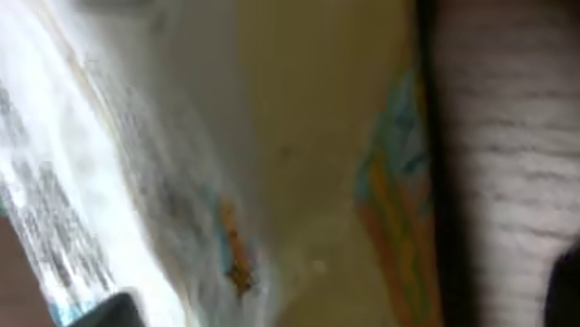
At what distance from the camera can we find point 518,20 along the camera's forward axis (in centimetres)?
7.4

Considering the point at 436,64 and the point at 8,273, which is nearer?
the point at 436,64

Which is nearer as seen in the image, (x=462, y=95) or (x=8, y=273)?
(x=462, y=95)

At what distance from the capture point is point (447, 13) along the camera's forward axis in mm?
79

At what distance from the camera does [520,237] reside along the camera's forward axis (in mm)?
92

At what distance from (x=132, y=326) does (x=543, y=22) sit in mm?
87

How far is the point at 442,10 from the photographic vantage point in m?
0.080

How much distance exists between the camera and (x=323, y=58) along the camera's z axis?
67mm

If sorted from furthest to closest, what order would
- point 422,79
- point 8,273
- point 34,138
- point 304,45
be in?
point 8,273 → point 34,138 → point 422,79 → point 304,45

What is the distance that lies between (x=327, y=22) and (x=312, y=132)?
15 millimetres

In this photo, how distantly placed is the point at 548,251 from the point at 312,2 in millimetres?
64

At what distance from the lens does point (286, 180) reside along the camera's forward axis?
0.072 m

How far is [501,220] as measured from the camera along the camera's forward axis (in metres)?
0.092

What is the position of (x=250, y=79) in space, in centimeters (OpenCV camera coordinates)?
(-0.5, -1.1, 6.7)

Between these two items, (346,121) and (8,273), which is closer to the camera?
(346,121)

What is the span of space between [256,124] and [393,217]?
0.028 m

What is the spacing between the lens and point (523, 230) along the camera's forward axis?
91mm

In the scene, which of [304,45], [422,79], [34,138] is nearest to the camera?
[304,45]

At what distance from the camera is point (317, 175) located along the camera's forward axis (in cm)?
7.2

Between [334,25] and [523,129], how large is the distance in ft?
0.127

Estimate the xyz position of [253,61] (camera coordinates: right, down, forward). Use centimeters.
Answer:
(-0.5, -1.3, 6.6)

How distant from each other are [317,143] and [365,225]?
0.016 m

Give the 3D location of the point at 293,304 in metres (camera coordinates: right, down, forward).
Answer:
(0.001, 0.022, 0.079)
